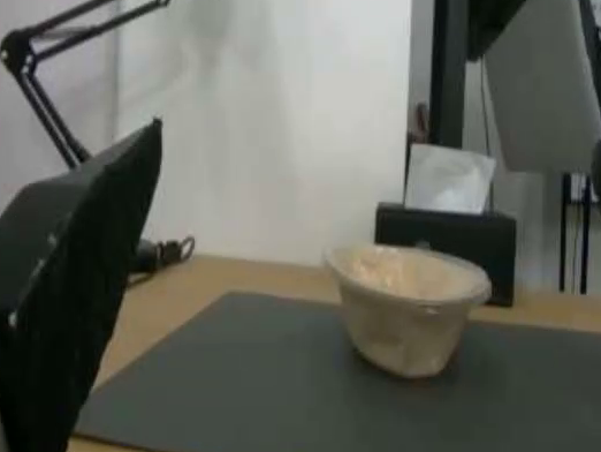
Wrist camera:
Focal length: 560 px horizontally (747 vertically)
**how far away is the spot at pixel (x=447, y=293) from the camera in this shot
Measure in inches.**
22.6 in

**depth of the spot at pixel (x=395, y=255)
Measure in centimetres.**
65.0 cm

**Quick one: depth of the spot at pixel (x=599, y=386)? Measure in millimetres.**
519 mm

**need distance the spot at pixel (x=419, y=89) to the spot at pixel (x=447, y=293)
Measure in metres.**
2.521 m

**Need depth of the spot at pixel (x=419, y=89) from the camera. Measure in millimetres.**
2972 mm

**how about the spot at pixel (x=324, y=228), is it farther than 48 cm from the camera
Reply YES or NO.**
YES

